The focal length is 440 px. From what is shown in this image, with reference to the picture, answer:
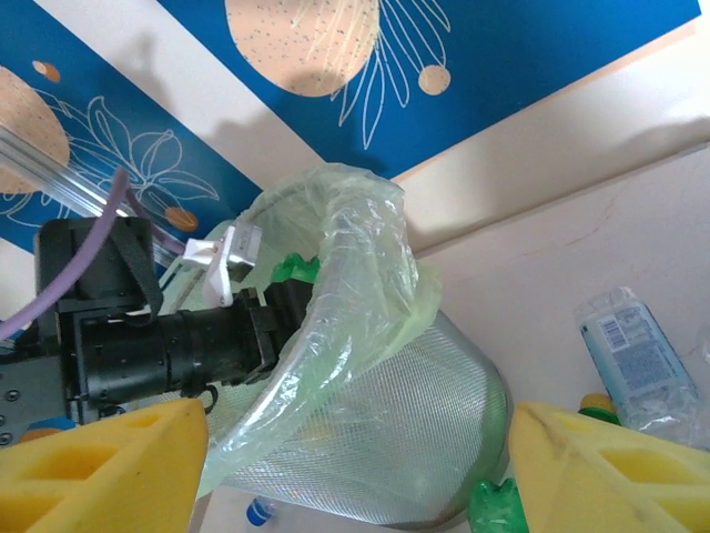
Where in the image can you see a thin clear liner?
(366, 255)

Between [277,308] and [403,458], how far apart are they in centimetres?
14.8

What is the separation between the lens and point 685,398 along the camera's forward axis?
307 millimetres

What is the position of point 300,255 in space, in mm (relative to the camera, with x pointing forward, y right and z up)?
(466, -56, 11)

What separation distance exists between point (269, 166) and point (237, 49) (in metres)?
0.170

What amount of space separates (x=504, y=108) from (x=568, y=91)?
0.219 ft

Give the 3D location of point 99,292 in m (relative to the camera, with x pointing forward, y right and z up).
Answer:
(0.266, -0.156, -0.016)

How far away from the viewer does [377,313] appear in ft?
0.896

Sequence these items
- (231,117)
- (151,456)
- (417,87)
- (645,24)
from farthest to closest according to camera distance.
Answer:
(231,117), (417,87), (645,24), (151,456)

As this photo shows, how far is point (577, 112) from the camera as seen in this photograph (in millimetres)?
481

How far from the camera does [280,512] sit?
22.76 inches

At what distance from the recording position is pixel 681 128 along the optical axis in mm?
472

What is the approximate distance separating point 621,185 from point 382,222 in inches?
14.43

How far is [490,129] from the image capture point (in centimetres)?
51.9

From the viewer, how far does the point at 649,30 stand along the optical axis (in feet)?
1.331

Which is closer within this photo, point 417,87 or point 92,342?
point 92,342

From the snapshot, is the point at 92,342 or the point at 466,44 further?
the point at 466,44

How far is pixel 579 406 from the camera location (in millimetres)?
397
